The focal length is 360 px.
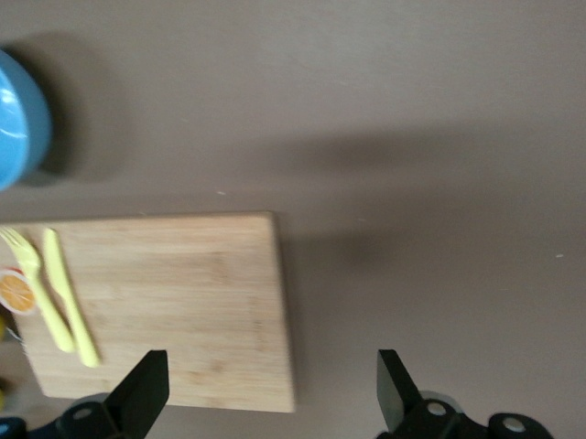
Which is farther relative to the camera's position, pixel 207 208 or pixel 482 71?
pixel 207 208

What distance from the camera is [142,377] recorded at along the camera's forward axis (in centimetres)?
12.6

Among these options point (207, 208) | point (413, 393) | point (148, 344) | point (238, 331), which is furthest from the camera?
point (148, 344)

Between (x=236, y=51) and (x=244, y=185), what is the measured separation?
0.11 meters

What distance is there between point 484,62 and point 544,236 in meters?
0.16

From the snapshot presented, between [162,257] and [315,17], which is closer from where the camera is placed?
[315,17]

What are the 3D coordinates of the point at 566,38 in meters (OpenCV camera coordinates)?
(0.195, -0.133, 0.255)

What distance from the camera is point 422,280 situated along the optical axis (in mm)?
335

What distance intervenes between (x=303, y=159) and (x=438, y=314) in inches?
7.81

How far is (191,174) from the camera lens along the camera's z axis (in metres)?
0.33

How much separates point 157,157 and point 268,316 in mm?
189

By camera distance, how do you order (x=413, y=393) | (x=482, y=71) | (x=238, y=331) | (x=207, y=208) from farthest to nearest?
1. (x=238, y=331)
2. (x=207, y=208)
3. (x=482, y=71)
4. (x=413, y=393)

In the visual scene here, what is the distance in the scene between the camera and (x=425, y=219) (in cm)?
31.5

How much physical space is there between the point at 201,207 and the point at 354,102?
0.17 metres

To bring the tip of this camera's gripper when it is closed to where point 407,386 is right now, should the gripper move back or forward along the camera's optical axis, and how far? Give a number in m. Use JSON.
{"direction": "back", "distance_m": 0.047}

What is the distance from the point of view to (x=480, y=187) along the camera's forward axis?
0.978ft

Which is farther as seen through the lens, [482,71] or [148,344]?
[148,344]

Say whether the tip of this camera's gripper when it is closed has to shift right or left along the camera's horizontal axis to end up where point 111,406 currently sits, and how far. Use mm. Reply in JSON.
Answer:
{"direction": "left", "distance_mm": 49}

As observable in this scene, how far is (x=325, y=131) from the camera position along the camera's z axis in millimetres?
302

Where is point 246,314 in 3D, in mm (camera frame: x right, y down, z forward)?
(-50, 93, 362)

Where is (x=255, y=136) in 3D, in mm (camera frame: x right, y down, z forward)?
(-35, -76, 312)

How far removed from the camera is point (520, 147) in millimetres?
283

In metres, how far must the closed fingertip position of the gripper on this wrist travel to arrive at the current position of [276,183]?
0.19

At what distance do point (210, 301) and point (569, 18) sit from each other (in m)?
0.38

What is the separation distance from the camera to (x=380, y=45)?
27.3cm

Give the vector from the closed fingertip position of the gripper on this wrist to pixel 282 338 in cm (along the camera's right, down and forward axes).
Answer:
(-0.4, 5.7, 20.2)

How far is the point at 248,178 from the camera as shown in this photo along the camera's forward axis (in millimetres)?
326
